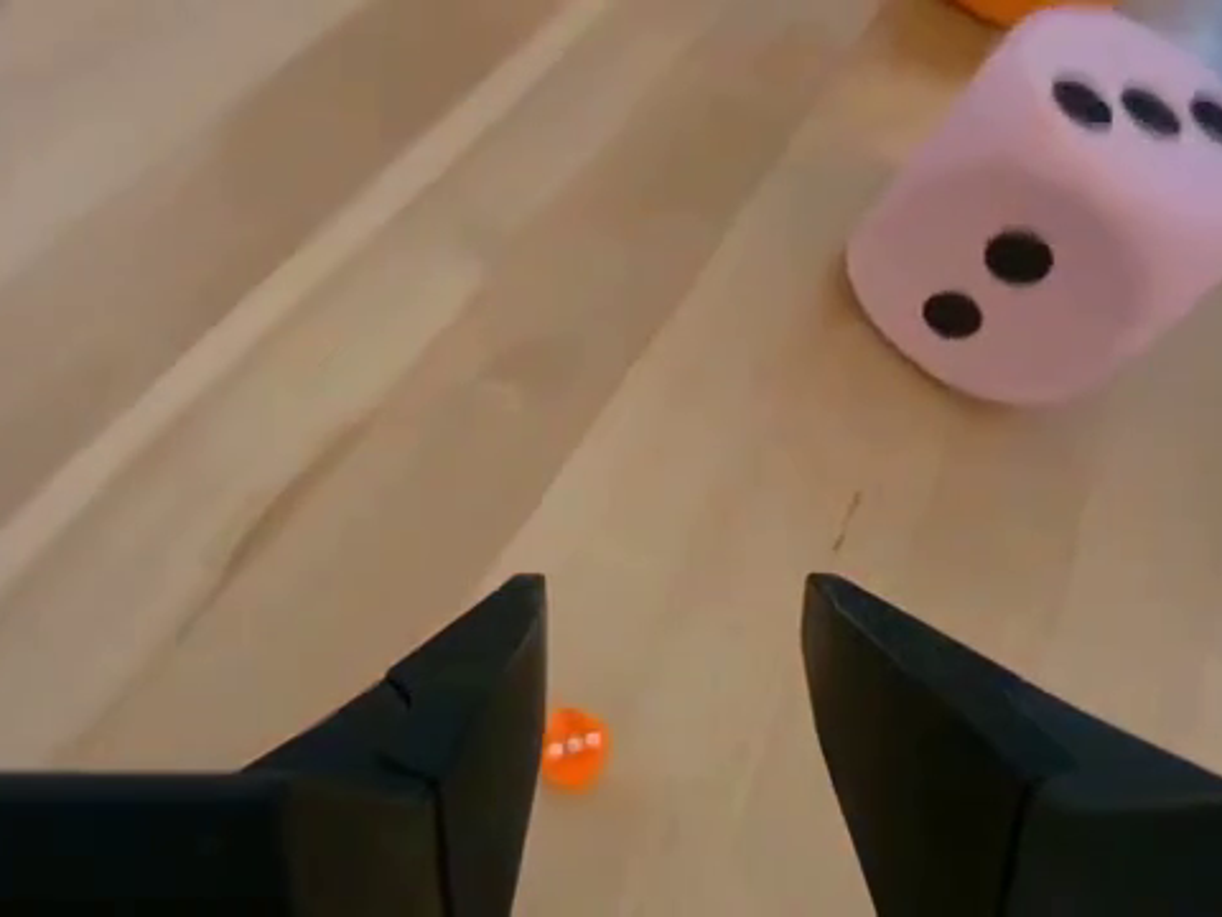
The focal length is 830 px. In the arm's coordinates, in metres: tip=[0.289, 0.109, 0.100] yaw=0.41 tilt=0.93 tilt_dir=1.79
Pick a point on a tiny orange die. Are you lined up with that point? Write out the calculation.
Tiny orange die: at (571, 750)
Spot straight below the gripper: (541, 756)
Offset right in the picture ~ 0.006 m
Offset up in the picture ~ 0.002 m
Picture right, in the arm's axes = (cos(yaw), sin(yaw)) = (cos(0.41), sin(0.41)) = (0.917, 0.399)
Picture up, in the arm's axes = (-sin(yaw), cos(yaw)) = (-0.399, 0.917)
Move = offset right * picture right + offset up * picture up = 0.006 * (0.917, 0.399) + 0.002 * (-0.399, 0.917) = (0.005, 0.004) m
Target = tip + move = (0.289, 0.109) + (0.005, 0.004) = (0.294, 0.113) m
Length of the move = sqrt(0.005**2 + 0.004**2) = 0.006 m
Lined up (within 0.02 m)? 0.006 < 0.02, so yes
